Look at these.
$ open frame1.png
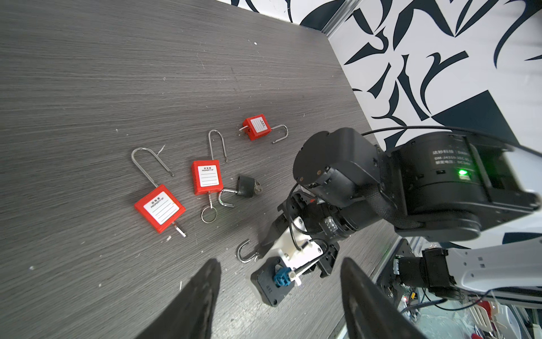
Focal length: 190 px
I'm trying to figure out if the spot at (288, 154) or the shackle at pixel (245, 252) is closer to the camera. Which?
shackle at pixel (245, 252)
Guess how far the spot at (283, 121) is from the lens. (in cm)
45.2
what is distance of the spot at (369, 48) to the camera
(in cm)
71.1
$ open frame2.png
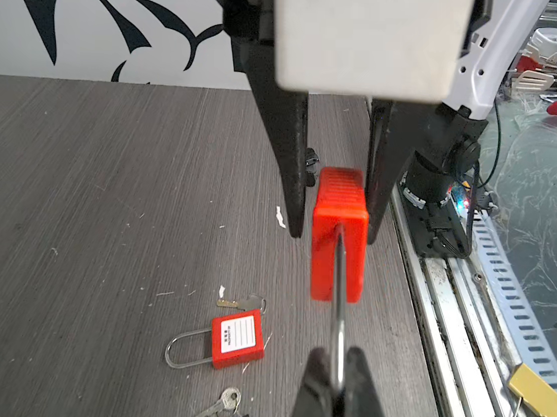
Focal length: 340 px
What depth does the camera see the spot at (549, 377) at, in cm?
31.3
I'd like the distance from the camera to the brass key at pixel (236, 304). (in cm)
37.7
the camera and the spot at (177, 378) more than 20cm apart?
Yes.
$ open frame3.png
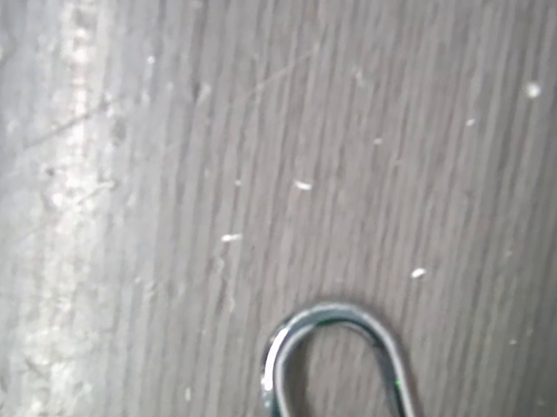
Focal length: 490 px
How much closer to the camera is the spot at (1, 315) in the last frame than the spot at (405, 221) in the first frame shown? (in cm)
7.6
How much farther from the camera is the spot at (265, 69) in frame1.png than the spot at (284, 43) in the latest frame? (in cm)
38.6
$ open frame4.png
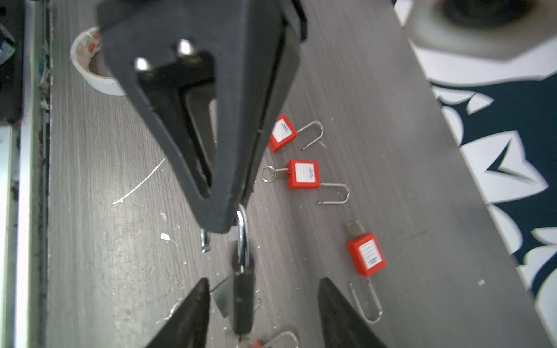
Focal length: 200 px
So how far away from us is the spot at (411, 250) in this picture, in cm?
32.4
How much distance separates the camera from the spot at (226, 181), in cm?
7.3
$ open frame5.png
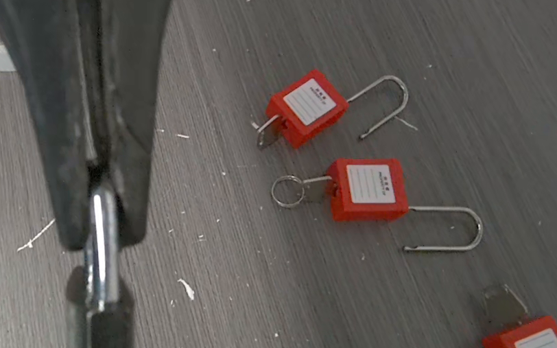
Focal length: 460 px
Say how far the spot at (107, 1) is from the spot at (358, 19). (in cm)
40.5
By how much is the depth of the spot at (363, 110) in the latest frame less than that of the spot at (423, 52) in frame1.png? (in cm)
18.9
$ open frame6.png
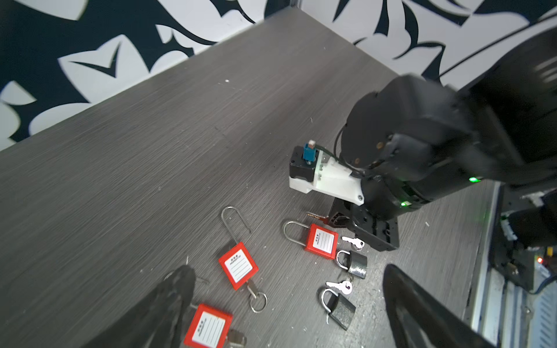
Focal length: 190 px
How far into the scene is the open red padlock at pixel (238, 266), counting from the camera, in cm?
27.2
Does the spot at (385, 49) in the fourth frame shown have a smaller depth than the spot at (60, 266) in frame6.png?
No.
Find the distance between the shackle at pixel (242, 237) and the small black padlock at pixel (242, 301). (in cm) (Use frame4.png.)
2.5
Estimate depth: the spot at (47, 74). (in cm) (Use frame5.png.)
6.4
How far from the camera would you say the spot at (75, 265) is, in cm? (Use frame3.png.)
9.4
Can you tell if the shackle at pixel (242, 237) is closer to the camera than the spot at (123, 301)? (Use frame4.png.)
Yes.
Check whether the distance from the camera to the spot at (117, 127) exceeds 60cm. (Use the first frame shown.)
No.
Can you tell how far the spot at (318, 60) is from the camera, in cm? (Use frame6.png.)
54.6
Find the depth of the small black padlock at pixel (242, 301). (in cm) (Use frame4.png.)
8.3
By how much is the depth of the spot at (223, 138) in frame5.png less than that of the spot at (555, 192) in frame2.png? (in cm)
8.8
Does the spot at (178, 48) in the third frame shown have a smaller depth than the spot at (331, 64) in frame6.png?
Yes.
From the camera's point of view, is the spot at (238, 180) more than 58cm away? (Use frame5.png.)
No.
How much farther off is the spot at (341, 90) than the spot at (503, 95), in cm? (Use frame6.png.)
37.3
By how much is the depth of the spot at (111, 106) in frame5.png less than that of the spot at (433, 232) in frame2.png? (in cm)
34.3
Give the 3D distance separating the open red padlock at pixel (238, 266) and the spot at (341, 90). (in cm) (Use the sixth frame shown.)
44.4
